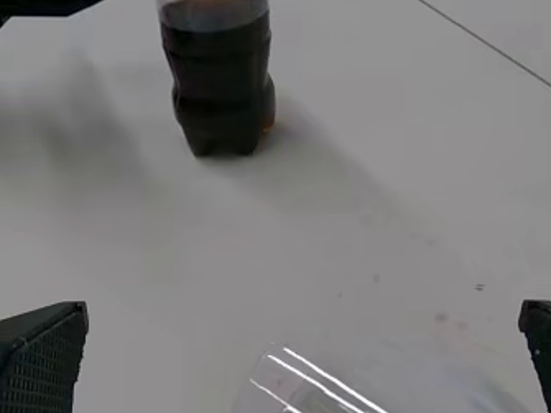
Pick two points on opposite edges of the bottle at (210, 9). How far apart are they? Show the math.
Real size ≈ 5.4 cm
Opposite edges: (160, 12), (267, 6)
Size in pixels = sqrt((267 - 160)^2 + (12 - 6)^2) = 107 px
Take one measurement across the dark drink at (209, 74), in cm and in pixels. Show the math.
Real size ≈ 4.9 cm
Opposite edges: (174, 77), (266, 70)
Size in pixels = sqrt((266 - 174)^2 + (77 - 70)^2) = 92 px
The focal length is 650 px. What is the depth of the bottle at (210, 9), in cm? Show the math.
Distance from the camera = focal length * real size / size in pixels = 650 * 5.4 / 107 = 32.8 cm
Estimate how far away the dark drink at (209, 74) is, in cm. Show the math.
Distance from the camera = focal length * real size / size in pixels = 650 * 4.9 / 92 = 34.6 cm
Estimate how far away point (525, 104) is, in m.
0.375
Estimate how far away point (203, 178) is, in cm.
35.0
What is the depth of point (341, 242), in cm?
30.2
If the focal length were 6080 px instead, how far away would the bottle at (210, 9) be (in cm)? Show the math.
Distance from the camera = focal length * real size / size in pixels = 6080 * 5.4 / 107 = 306.8 cm
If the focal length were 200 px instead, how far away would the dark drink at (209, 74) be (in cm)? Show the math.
Distance from the camera = focal length * real size / size in pixels = 200 * 4.9 / 92 = 10.7 cm
